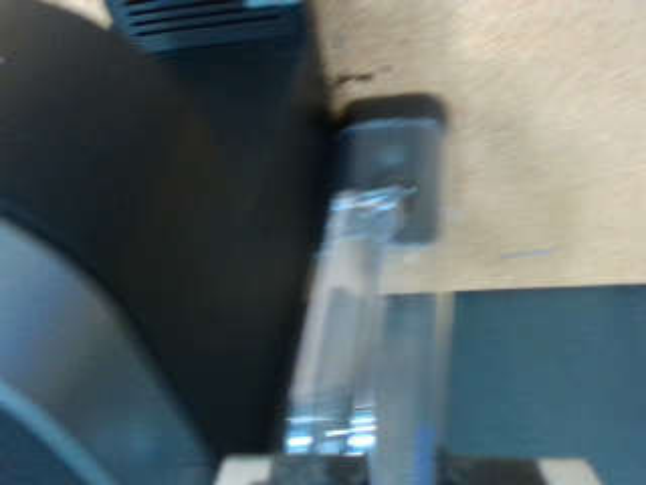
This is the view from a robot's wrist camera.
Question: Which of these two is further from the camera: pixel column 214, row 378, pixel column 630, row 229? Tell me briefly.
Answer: Farther: pixel column 630, row 229

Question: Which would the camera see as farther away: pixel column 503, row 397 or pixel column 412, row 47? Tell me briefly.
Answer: Pixel column 503, row 397, it's more distant.

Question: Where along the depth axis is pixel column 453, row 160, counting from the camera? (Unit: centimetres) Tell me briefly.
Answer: Around 45.6 centimeters.

